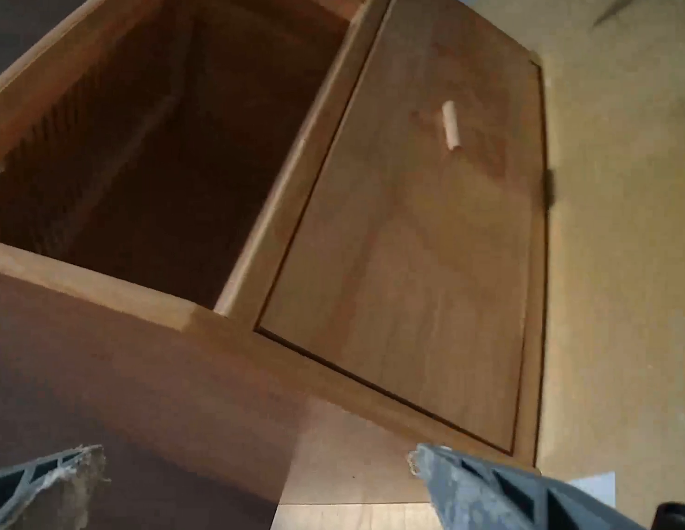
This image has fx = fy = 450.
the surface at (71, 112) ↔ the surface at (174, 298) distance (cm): 20.9
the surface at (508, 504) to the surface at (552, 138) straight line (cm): 34.3
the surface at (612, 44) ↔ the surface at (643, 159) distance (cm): 13.9
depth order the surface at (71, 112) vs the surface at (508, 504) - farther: surface at (71, 112)
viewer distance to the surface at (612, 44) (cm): 34.1
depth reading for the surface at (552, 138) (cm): 36.0
